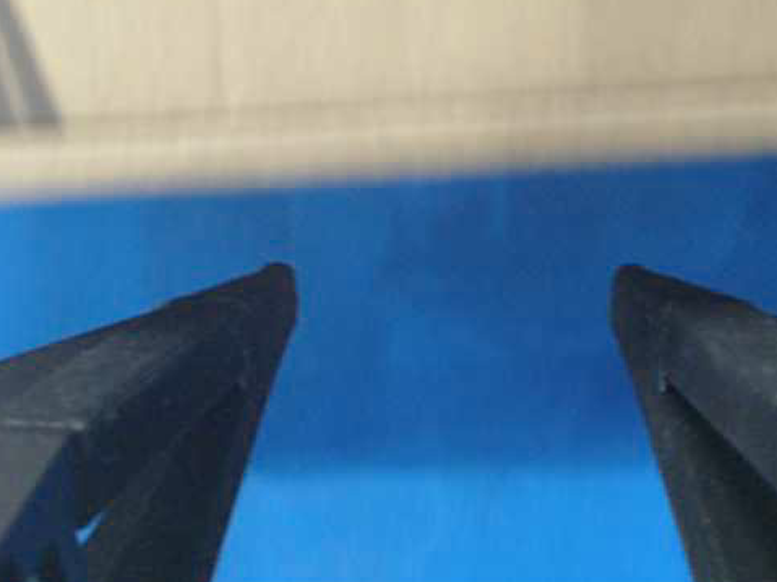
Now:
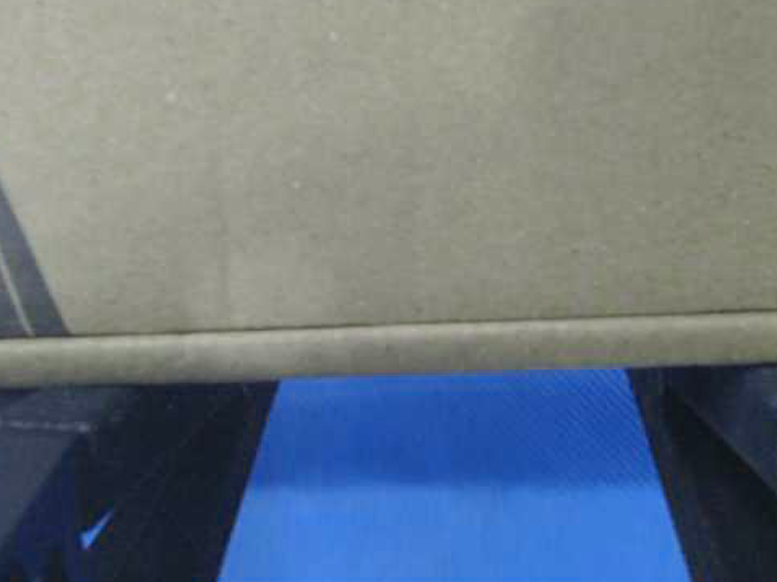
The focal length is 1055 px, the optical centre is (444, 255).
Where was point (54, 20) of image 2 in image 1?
out of view
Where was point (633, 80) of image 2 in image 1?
out of view
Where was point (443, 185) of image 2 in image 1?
out of view
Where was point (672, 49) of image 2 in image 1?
out of view
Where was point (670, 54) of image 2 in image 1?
out of view
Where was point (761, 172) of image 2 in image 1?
out of view
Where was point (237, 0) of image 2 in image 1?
out of view
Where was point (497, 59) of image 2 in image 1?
out of view
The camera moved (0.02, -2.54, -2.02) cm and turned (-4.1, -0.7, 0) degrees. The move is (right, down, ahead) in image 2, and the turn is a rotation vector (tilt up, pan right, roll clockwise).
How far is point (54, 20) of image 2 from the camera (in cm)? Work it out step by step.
Same point in image 1: out of view, so can't triangulate
Estimated depth ~ 8.5 cm
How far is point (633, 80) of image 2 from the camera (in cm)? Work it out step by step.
Same point in image 1: out of view, so can't triangulate
Estimated depth ~ 8.8 cm
